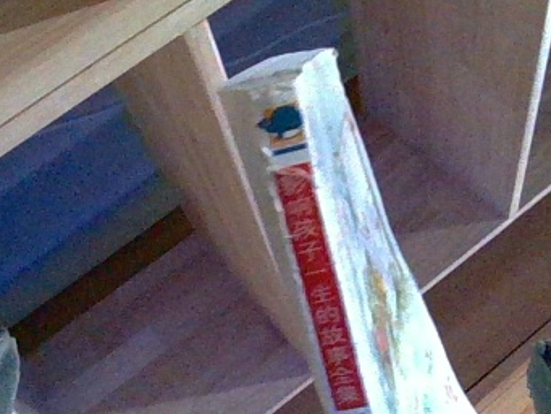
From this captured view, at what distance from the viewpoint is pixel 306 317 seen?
0.401 feet

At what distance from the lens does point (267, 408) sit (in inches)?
32.40

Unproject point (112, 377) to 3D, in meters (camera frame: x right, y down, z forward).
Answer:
(-0.229, 0.239, 0.881)

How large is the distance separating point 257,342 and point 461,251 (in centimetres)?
31.6

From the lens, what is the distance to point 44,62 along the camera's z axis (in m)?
0.33

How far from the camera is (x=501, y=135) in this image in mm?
833

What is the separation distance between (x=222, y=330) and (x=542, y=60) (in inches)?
20.34

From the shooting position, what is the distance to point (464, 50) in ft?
2.57

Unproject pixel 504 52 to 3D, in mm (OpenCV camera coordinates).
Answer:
(246, -166, 726)

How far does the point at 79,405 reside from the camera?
2.824ft

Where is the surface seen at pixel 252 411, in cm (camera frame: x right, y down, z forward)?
(-3.0, 26.4, 82.5)

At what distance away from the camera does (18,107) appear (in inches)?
12.99

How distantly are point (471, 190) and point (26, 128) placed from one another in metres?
0.78

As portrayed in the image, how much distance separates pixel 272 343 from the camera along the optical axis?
0.87m

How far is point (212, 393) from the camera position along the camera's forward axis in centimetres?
84.5

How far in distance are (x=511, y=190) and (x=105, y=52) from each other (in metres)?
0.69

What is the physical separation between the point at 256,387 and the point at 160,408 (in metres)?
0.13
